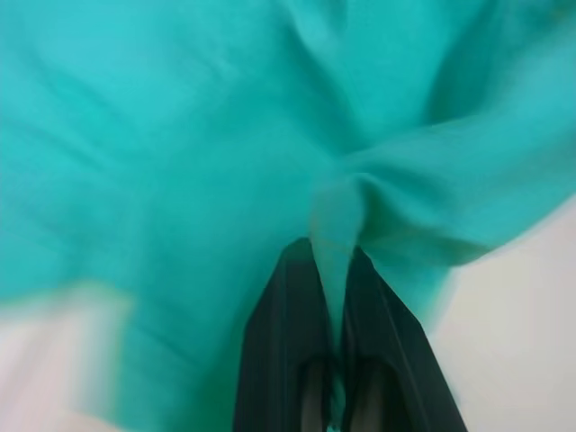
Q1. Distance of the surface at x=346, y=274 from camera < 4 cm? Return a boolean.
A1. False

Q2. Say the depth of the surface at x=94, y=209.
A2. Approximately 14.0 cm

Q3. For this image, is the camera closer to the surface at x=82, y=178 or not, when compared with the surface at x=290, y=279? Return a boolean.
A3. False

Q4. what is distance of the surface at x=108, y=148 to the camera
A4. Approximately 14.3 cm

